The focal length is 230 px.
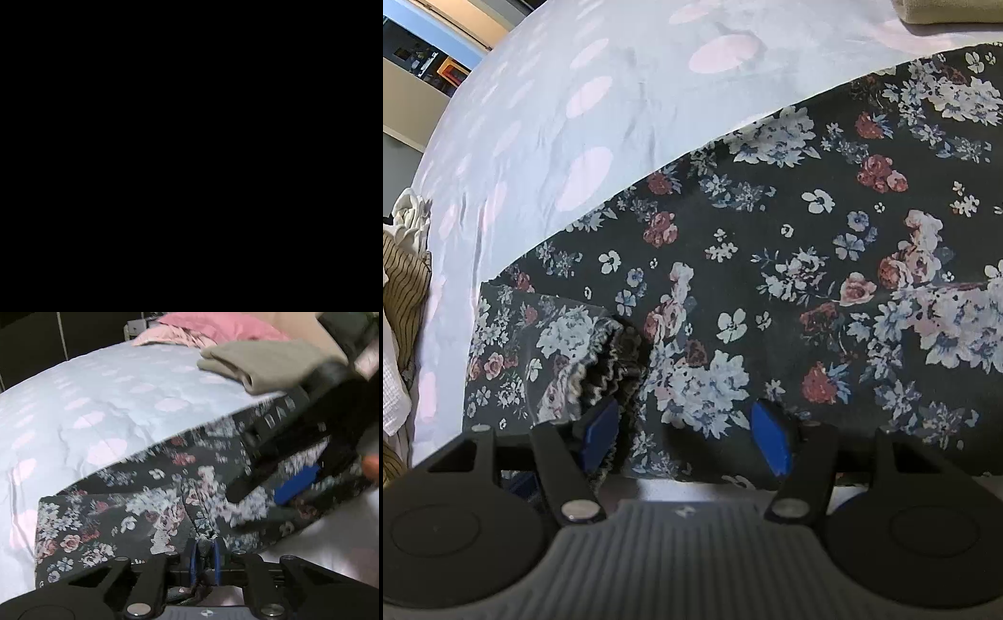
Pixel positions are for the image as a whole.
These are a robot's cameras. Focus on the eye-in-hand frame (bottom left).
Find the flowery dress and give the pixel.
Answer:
(132,504)

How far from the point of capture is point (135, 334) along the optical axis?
5.888 feet

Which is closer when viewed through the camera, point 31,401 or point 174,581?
point 174,581

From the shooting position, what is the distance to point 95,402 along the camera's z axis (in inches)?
16.96

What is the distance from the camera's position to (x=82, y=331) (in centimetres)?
169.5

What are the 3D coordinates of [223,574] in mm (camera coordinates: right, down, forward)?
(15, 48, 93)

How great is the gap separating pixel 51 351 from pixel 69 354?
0.630 ft

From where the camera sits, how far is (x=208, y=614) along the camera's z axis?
0.182 feet

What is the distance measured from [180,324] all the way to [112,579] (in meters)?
1.288

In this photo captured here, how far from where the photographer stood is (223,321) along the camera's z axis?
2.878 feet

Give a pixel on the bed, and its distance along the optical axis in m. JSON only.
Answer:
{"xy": [52, 412], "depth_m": 0.443}

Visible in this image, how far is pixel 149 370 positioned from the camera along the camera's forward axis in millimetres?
569

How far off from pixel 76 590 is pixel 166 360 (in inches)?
26.71

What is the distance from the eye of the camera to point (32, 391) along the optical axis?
2.337 ft

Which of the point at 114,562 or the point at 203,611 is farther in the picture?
the point at 114,562

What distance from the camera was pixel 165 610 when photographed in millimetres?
58

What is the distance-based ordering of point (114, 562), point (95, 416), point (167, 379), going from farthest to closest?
point (167, 379) → point (95, 416) → point (114, 562)

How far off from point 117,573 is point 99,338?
2.317 meters

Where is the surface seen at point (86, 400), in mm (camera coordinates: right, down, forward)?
(-223, -144, 450)
